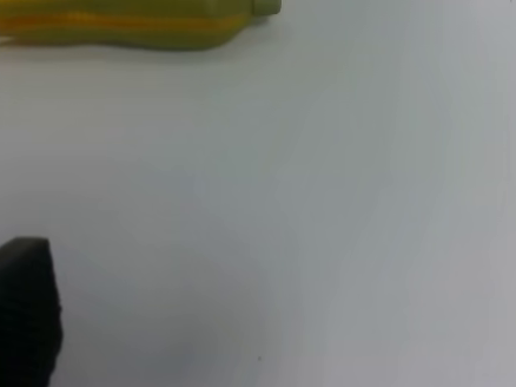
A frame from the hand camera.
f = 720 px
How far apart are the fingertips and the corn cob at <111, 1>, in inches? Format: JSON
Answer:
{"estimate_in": 11.9}
